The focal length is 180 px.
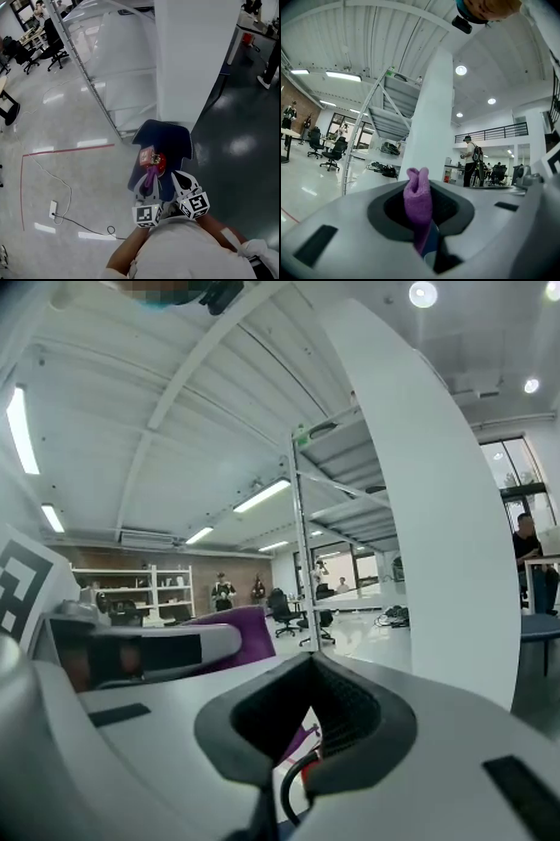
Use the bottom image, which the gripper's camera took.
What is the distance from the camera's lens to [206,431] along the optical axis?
1861 mm

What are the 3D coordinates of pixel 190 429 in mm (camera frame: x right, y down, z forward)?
(-1076, -1473, 1797)

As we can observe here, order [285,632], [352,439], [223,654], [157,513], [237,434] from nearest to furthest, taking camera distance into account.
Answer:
[223,654], [352,439], [237,434], [157,513], [285,632]

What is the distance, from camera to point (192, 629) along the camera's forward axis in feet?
0.377

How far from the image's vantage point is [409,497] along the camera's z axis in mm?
347

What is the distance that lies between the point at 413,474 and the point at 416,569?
0.229 m

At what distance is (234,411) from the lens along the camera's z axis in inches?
64.87

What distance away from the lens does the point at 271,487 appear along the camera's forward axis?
2549mm

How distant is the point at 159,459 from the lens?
2152 millimetres

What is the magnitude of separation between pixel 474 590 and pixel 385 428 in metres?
0.465

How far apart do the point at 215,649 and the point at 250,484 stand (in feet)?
10.825

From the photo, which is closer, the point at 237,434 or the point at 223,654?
the point at 223,654

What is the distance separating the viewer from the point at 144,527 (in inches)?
161.84

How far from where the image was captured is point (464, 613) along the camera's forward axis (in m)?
0.253

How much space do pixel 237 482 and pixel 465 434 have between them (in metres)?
3.118

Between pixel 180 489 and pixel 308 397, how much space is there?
2.463 meters

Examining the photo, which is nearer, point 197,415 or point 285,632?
point 197,415

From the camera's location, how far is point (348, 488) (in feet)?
2.288

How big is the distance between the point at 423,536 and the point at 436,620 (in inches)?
7.50

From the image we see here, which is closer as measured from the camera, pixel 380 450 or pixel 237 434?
pixel 380 450

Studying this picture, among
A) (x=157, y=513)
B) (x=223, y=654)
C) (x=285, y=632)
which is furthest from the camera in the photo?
(x=285, y=632)

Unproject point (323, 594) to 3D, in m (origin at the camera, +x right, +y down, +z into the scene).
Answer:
(0.836, 0.666, 3.442)

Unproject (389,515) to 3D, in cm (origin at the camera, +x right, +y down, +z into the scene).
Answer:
(61.5, -26.3, 91.0)
